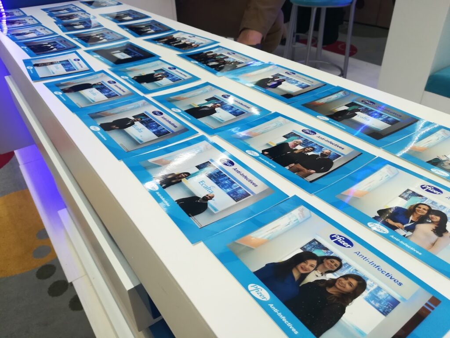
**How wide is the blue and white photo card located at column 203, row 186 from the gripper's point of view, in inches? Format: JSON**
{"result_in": 4.8}

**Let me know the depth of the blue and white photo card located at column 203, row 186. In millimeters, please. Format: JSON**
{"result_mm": 672}

